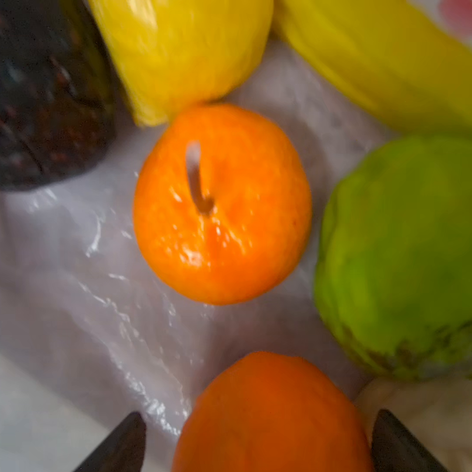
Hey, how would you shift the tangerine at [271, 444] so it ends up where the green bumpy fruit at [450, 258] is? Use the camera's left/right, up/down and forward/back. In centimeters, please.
Right 4.1 cm, up 4.8 cm, back 1.2 cm

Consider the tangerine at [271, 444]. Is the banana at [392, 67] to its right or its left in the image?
Right

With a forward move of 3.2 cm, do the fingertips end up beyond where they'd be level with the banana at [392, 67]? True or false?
False

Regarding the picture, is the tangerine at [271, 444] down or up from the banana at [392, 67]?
Down

